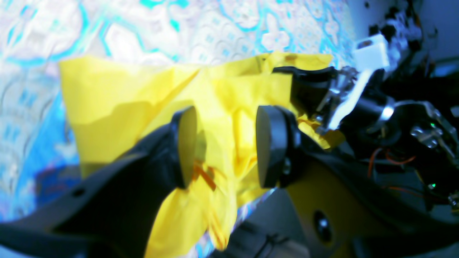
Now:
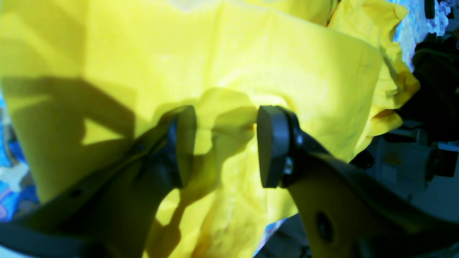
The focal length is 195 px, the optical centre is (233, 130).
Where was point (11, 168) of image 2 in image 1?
[66, 147]
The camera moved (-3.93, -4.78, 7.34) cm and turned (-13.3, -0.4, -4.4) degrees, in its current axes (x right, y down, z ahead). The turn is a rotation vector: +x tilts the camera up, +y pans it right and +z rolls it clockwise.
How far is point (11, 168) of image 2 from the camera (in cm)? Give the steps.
In image 1: (66, 147)
Lens distortion: too large to triangulate
Estimated depth: about 7.8 cm
